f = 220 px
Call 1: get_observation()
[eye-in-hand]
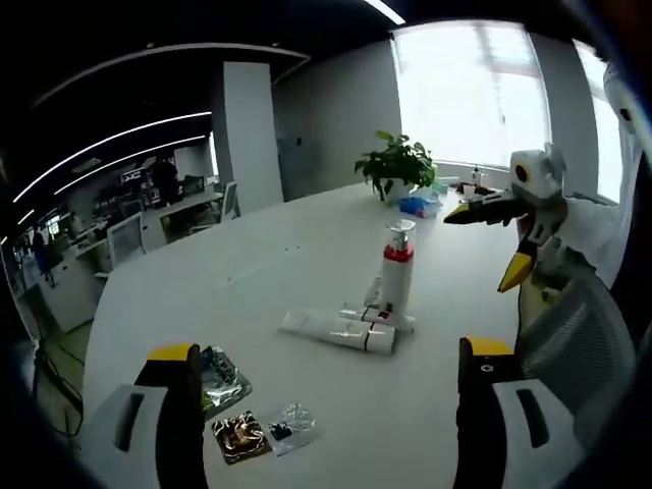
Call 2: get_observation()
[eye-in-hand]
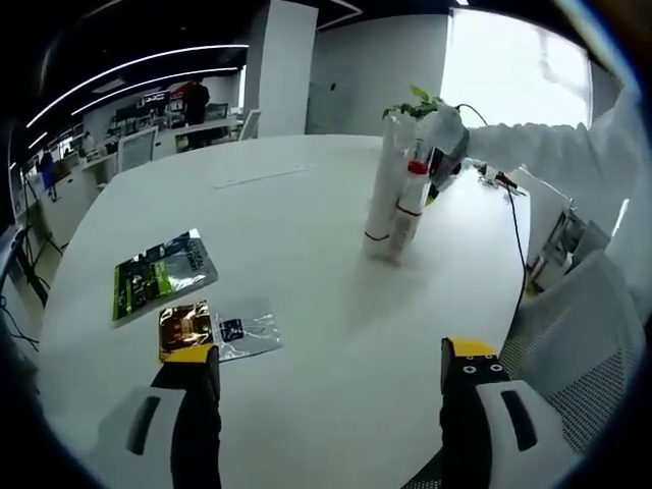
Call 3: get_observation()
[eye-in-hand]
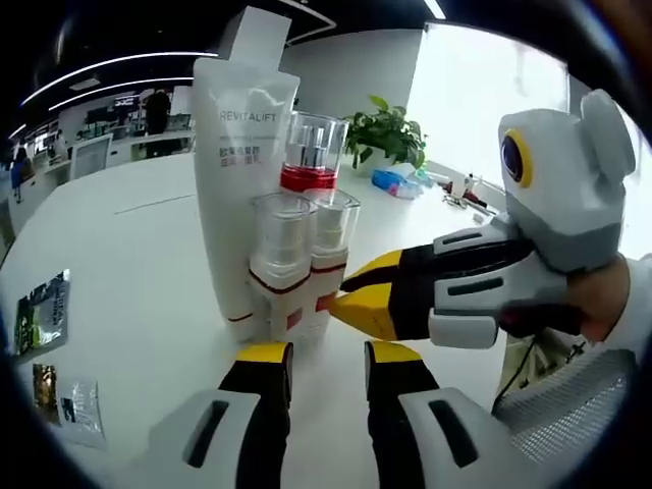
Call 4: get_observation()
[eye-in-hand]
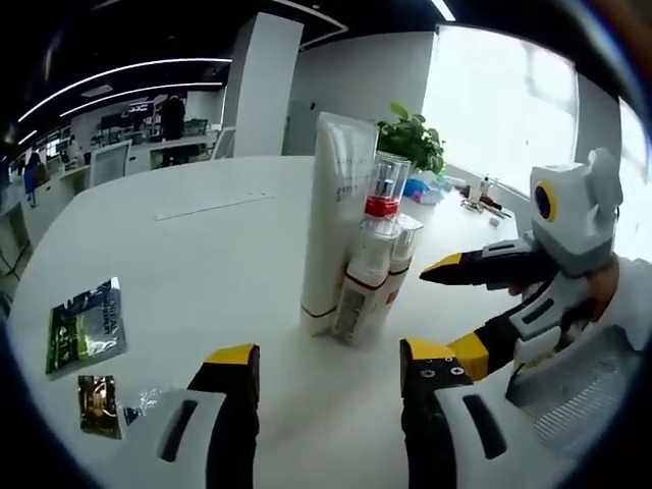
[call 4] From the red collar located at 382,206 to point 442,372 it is 128 mm.
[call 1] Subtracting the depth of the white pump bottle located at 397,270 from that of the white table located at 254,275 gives 223 mm.
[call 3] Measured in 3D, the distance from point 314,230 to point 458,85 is 2571 mm.
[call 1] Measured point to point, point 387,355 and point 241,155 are 2995 mm apart.
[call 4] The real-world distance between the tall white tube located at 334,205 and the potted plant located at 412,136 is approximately 813 mm.
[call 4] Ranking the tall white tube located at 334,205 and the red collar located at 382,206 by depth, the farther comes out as the red collar.
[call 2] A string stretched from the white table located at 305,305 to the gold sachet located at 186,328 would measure 132 mm.
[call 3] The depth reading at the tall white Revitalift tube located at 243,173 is 94 mm.
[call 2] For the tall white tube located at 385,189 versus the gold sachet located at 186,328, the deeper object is the tall white tube.
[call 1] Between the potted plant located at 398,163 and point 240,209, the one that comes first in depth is the potted plant located at 398,163.
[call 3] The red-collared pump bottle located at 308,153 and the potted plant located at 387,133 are 738 mm apart.
